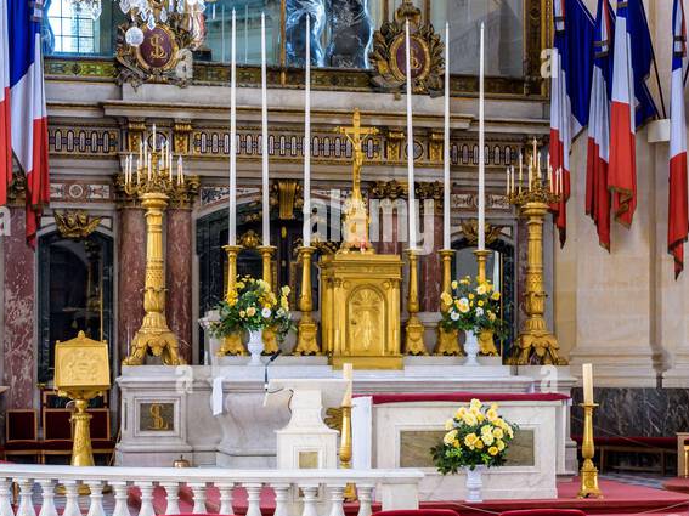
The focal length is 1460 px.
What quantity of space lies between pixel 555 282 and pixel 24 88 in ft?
22.9

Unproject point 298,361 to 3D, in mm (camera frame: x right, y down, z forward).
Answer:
(-443, 993, 14043)

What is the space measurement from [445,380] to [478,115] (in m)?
5.78

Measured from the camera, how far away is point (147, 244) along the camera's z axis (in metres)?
15.5

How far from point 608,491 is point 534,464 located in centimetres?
186

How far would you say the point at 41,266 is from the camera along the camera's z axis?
17.4 meters

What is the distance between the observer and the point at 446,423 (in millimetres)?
11564

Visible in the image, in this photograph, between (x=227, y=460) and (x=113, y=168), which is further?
(x=113, y=168)

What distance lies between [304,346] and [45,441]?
10.9ft

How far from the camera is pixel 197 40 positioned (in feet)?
58.3

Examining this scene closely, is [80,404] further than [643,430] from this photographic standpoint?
No

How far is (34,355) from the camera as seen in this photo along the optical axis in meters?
16.9

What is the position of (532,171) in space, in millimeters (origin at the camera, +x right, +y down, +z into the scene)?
(2013, -921, 15609)

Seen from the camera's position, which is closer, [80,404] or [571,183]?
[80,404]

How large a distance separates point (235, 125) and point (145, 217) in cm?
154

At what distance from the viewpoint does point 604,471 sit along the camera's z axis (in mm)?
16732

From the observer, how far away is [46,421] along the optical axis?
16265mm

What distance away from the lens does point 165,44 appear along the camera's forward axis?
17.6 m

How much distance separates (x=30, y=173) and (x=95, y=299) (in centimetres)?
216

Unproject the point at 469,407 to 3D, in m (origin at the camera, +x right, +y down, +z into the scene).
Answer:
(0.92, 1.10, 10.78)

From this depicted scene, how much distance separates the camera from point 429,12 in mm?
19064
